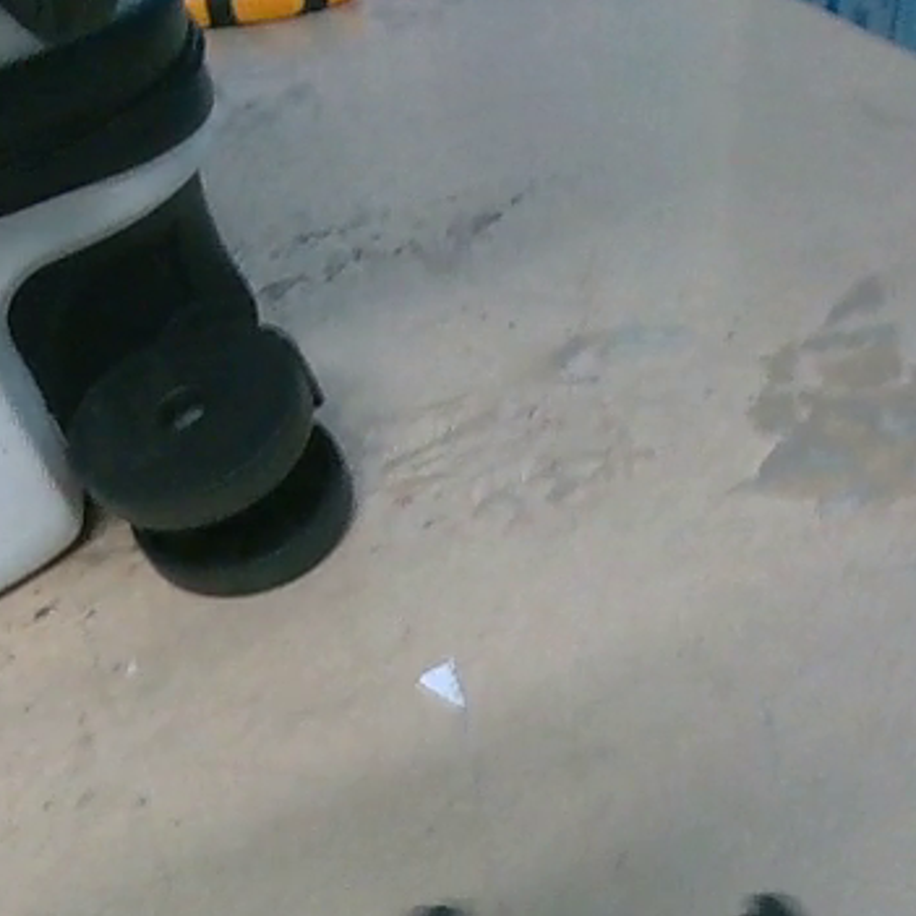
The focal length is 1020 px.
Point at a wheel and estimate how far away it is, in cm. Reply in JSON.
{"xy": [207, 442], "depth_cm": 23.4}
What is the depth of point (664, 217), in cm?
38.1
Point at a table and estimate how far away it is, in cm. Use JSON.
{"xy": [880, 630], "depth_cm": 24.6}
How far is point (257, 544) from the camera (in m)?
0.254
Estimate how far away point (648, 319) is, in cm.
33.6
